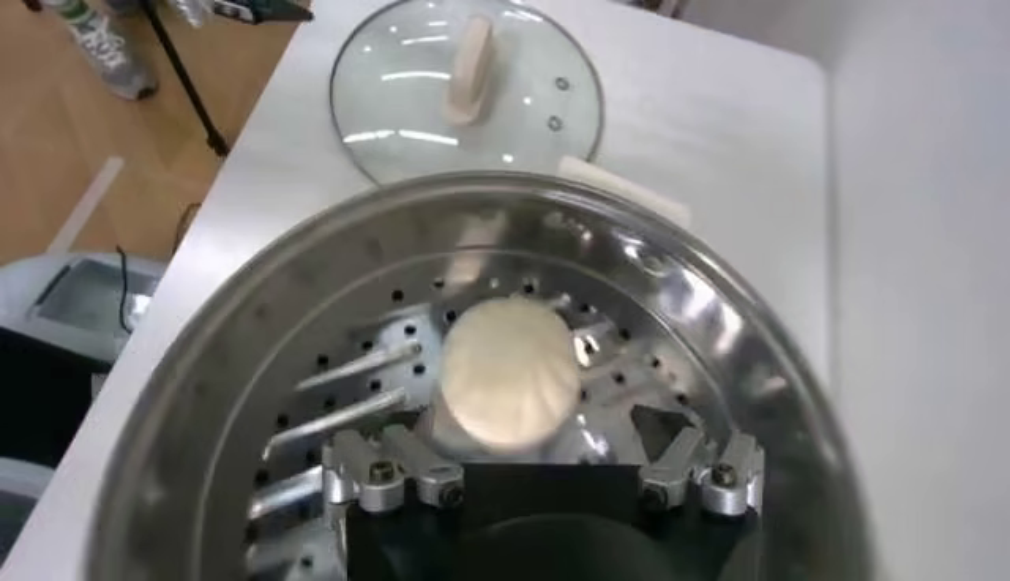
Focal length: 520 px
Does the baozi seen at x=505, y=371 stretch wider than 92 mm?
no
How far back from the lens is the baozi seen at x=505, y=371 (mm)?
249
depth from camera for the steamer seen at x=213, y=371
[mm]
228
